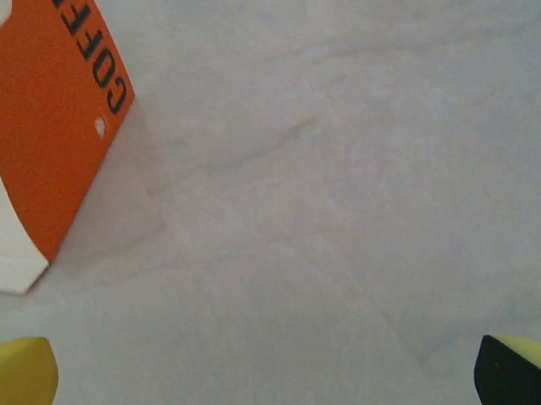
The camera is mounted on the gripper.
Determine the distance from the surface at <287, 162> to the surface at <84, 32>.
~11.5 cm
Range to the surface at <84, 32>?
It's roughly 19.8 cm from the lens.
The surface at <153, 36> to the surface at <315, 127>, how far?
My estimate is 14.2 cm.
